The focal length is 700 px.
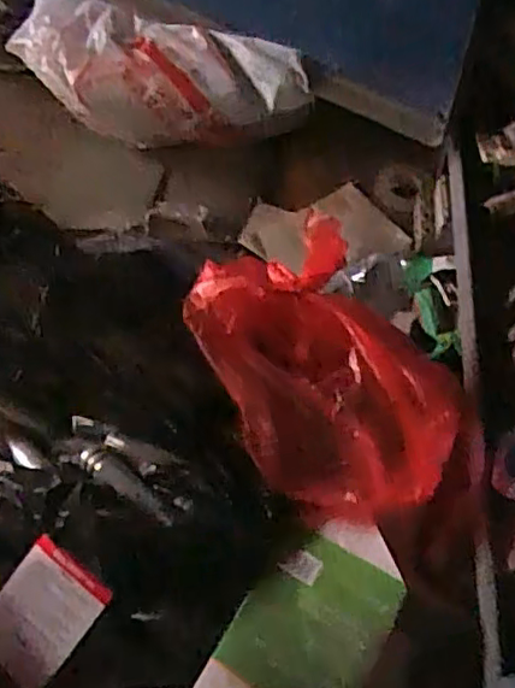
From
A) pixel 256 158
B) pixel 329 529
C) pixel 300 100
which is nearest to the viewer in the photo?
pixel 329 529

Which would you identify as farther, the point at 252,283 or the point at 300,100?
the point at 300,100

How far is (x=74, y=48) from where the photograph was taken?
67.1cm

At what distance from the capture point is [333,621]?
0.454 m

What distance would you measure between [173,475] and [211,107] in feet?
1.115

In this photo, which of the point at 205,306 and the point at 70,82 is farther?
the point at 70,82

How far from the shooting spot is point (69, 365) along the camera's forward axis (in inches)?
20.67

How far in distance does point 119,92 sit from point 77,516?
38.6 centimetres

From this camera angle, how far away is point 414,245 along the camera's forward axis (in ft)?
2.227

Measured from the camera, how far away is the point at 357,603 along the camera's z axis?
17.83 inches

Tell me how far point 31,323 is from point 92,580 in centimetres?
18.7

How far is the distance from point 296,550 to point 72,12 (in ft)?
1.787

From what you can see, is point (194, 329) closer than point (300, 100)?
Yes

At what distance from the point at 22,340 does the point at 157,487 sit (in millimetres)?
142

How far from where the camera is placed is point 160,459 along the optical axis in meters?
0.535

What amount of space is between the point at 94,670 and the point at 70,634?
0.101ft

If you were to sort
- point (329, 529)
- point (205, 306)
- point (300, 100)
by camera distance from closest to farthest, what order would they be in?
point (329, 529), point (205, 306), point (300, 100)

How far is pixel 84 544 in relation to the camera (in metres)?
0.499

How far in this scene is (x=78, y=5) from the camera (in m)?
0.704

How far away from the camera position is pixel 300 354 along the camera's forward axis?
0.528 m

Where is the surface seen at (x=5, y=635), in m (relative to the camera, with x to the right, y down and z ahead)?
(-0.179, 0.209, 0.519)

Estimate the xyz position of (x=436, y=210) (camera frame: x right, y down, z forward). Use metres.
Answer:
(0.167, -0.124, 0.646)

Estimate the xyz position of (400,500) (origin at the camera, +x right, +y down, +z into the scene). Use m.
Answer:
(0.097, 0.106, 0.466)
